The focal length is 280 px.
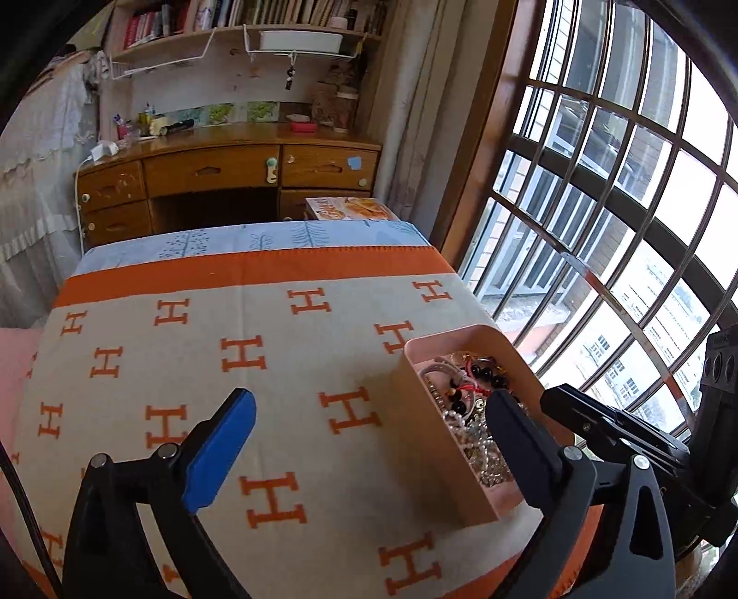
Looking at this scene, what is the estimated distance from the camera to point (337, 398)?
0.831 feet

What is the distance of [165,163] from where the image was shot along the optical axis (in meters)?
0.660

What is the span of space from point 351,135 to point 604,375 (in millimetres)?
1103

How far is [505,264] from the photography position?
2.677 feet

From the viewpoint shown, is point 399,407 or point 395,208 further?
point 395,208

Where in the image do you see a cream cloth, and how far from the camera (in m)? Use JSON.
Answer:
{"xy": [207, 350], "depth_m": 0.259}

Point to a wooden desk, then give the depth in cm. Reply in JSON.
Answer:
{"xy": [221, 171], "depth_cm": 75.8}

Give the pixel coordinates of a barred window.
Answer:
(622, 208)

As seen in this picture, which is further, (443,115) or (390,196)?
(390,196)

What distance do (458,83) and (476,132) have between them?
8.26 inches

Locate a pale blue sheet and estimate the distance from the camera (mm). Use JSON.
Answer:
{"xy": [258, 240], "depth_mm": 421}

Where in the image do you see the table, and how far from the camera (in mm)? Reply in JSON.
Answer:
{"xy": [276, 369], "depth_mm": 263}

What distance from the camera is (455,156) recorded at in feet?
2.440

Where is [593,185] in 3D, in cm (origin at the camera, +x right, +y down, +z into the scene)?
(51.4, -29.0, 44.2)

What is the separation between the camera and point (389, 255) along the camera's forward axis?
0.446 metres

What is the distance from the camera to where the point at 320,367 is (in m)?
0.274

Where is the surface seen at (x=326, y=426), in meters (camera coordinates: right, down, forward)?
(-0.035, 0.098, 0.231)

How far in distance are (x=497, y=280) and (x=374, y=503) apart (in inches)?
32.39

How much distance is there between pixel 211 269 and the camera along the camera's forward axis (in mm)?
348

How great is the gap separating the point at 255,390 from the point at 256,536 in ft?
0.436

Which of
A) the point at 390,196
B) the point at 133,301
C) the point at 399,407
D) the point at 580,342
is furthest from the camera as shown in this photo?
the point at 390,196

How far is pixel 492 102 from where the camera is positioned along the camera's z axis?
56.1 centimetres
